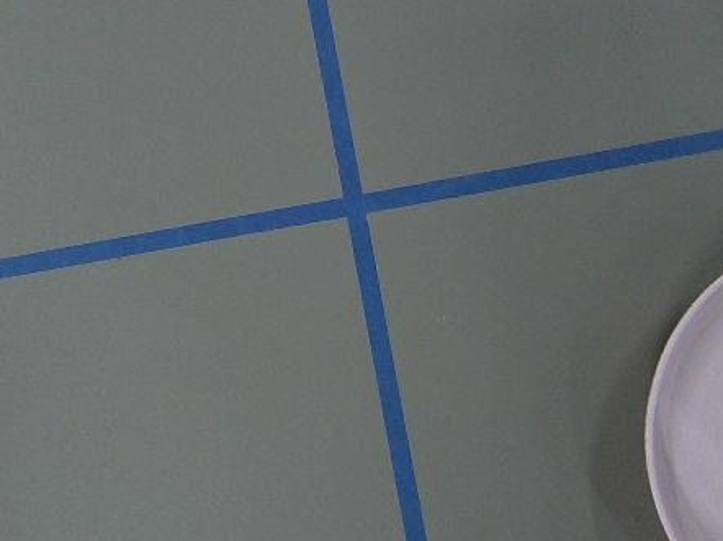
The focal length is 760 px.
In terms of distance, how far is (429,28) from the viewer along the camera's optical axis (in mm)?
390

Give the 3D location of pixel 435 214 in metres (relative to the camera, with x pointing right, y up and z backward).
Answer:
(0.038, 0.029, -0.390)

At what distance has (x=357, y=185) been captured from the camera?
1.273ft

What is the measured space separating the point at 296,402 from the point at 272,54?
7.05 inches

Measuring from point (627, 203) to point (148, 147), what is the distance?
9.71 inches

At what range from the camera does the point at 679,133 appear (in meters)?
0.396

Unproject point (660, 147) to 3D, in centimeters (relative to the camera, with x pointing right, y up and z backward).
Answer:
(15.2, 6.3, -39.5)

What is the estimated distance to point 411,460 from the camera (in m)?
0.388

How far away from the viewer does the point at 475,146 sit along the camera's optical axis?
0.391 meters

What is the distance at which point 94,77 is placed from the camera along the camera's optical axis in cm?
38.2

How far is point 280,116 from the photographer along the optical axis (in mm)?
386

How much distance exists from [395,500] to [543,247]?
14.8 cm

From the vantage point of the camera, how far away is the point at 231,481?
0.383m

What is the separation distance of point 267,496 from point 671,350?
0.206 meters

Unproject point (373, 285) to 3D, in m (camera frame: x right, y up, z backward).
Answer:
(0.006, -0.007, -0.388)

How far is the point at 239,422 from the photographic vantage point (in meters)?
0.384

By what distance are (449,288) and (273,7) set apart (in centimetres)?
17.1

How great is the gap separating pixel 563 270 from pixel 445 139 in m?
0.089
